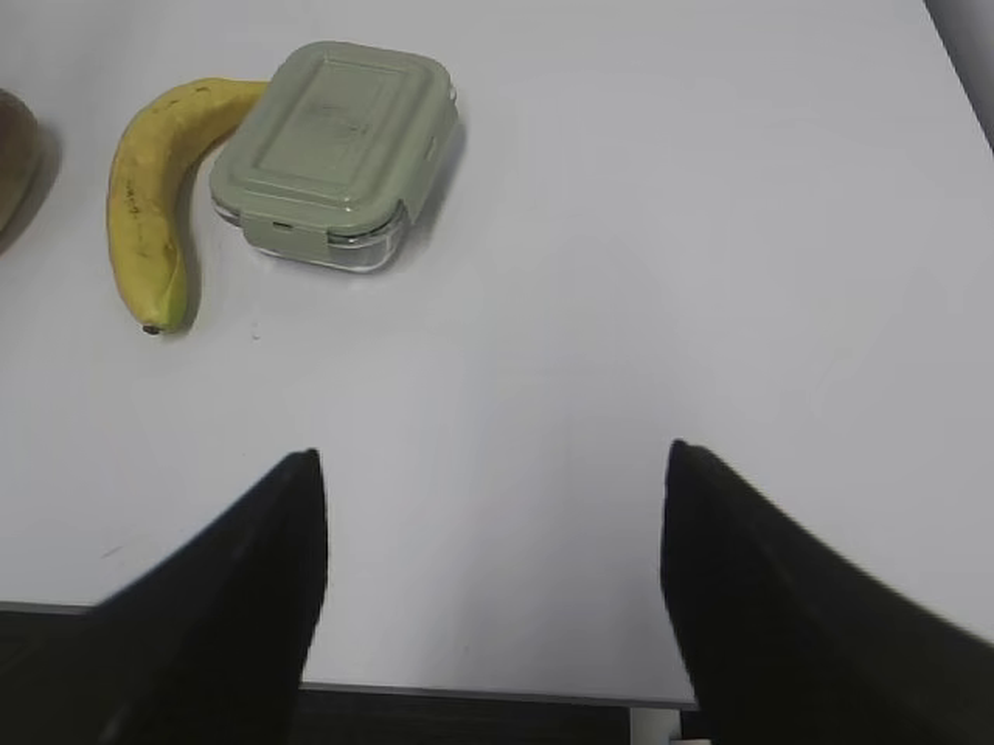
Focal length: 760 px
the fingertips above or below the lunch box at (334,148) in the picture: Below.
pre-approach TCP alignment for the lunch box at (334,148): 0.078 m left, 0.000 m up.
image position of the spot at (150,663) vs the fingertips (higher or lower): Lower.
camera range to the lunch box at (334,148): 0.405 m.
